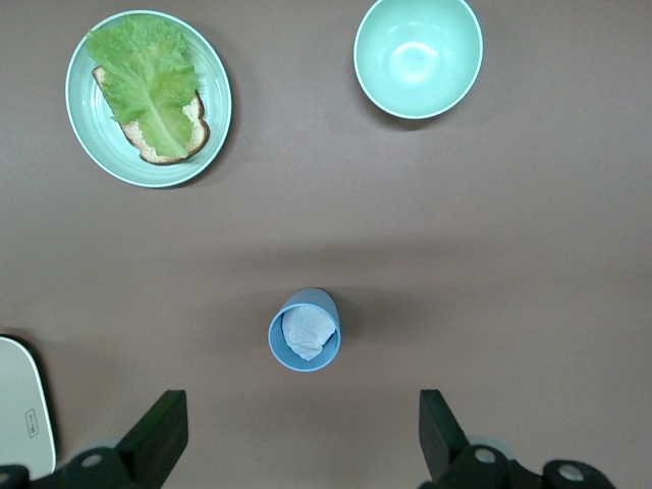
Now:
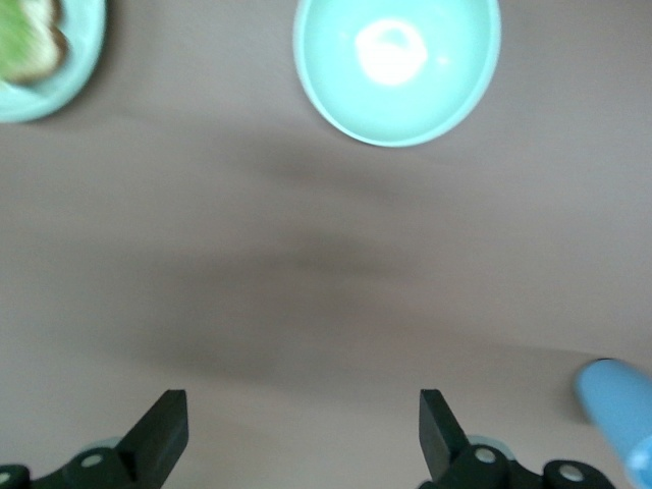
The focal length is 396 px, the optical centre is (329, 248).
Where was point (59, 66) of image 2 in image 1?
[205, 141]
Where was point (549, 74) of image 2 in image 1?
[523, 44]
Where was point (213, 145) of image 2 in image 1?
[309, 163]
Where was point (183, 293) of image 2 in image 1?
[309, 282]
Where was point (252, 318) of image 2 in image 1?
[365, 287]
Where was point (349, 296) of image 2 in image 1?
[434, 247]
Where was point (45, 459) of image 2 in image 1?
[225, 466]
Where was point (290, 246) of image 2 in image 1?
[380, 220]
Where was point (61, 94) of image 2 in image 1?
[208, 157]
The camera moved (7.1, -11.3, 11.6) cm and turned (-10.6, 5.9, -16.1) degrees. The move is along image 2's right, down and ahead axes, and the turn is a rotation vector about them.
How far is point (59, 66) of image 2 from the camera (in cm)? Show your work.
Match in image 1: (205, 141)
Lens distortion: small
Corrected for the turn = (205, 141) rotated by (10.6, -5.9, 16.1) degrees = (197, 11)
Parallax in x = 197 - 59 = 138 px
Pixels from centre = 197 - 329 = -132 px
Depth = (focal length * move right - pixels from centre * move ahead) / parallax = (396 * 7.1 - (-132) * 11.6) / 138 = (2811.6 - (-1531.2)) / 138 = 4342.8 / 138 = 31.5 cm
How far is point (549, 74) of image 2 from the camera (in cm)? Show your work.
Match in image 1: (523, 44)
Lens distortion: small
Corrected for the turn = (523, 44) rotated by (10.6, -5.9, 16.1) degrees = (553, 19)
Parallax in y = 19 - 74 = -55 px
Pixels from centre = 19 - 248 = -229 px
Depth = (focal length * move down - pixels from centre * move ahead) / parallax = (396 * (-11.3) - (-229) * 11.6) / (-55) = (-4474.8 - (-2656.4)) / (-55) = -1818.4 / (-55) = 33.1 cm
